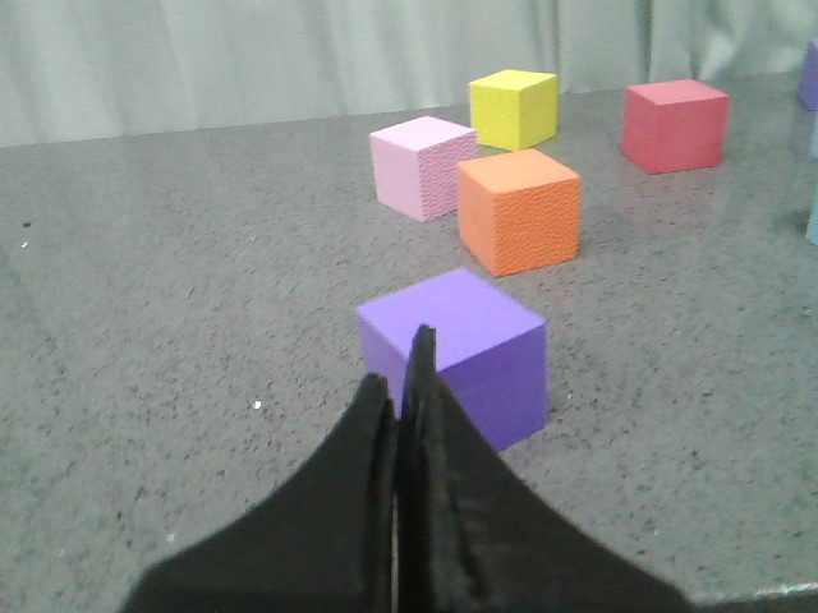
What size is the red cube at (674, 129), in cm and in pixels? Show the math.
Physical size ≈ 8.0 cm
Opposite edges: (671, 170), (679, 80)
Size in the image = √((679 − 671)² + (170 − 80)²) = 90 px
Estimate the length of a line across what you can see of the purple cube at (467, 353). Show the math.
Physical size ≈ 8.8 cm
Opposite edges: (357, 309), (546, 385)
Size in the image = √((546 − 357)² + (385 − 309)²) = 204 px
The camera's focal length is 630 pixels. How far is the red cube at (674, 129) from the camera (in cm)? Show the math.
Distance from the camera = focal length × physical size / size in the image = 630 × 8.0 / 90 = 56.0 cm
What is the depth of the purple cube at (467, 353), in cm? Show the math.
Distance from the camera = focal length × physical size / size in the image = 630 × 8.8 / 204 = 27.2 cm
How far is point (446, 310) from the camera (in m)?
0.27
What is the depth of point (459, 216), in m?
0.44
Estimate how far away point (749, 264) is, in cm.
39.4
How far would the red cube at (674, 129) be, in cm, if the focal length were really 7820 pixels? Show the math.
Distance from the camera = focal length × physical size / size in the image = 7820 × 8.0 / 90 = 695.1 cm
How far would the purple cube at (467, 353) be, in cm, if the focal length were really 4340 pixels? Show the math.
Distance from the camera = focal length × physical size / size in the image = 4340 × 8.8 / 204 = 187.2 cm
